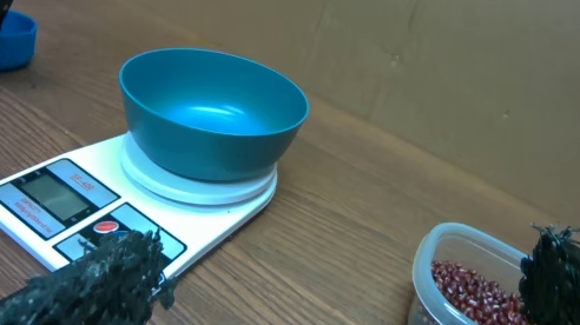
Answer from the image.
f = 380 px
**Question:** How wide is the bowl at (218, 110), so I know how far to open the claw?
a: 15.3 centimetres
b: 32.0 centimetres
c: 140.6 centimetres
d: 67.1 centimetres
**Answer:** a

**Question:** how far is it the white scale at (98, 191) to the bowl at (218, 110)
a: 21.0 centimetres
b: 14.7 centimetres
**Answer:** b

